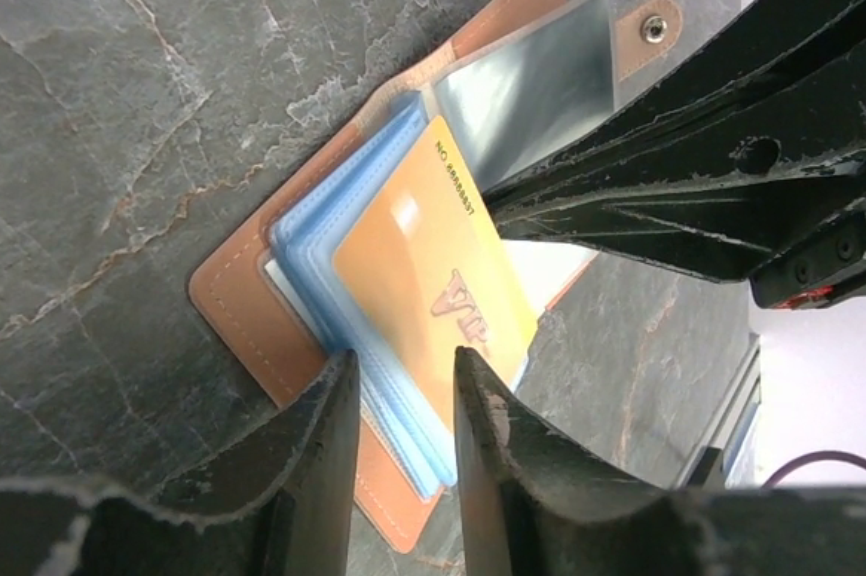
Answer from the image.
Left or right: which way does the brown wallet travel to reach the pale yellow card in this shot?
Answer: Right
Would going 1 cm forward leave the gripper's fingertips short of the pale yellow card? (Y/N)
Answer: Y
